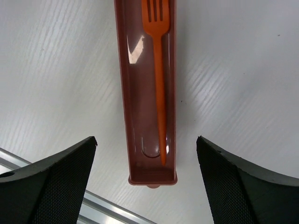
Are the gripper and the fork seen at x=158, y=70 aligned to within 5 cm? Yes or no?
Yes.
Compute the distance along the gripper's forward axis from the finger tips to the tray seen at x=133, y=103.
4.2 cm.
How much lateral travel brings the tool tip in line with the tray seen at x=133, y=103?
1.2 cm to the left.
